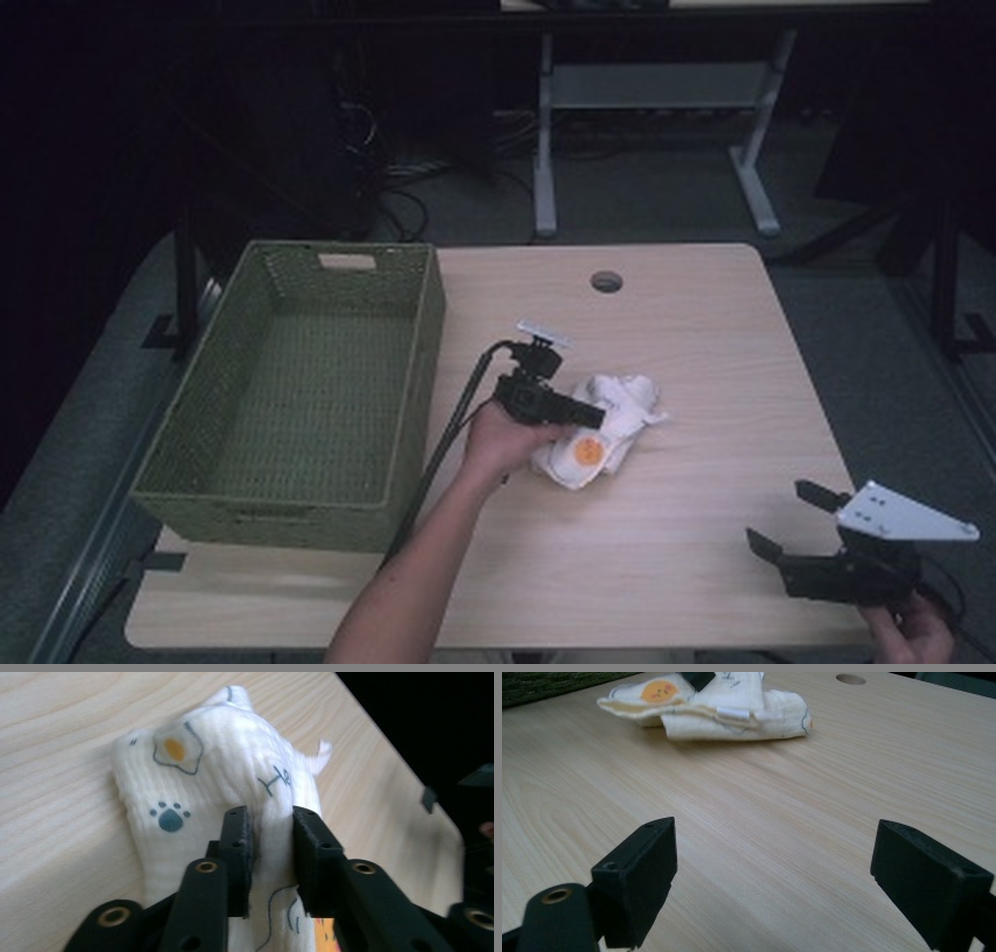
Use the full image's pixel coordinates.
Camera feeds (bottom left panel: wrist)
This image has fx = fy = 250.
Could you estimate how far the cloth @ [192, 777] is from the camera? 12.2 centimeters
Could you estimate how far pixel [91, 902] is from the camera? 11.2 centimeters
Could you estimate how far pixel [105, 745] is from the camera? 14.2 centimeters
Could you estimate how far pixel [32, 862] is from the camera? 10.7 centimeters
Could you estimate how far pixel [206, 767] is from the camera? 11.6 centimeters
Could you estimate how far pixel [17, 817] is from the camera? 11.0 centimeters
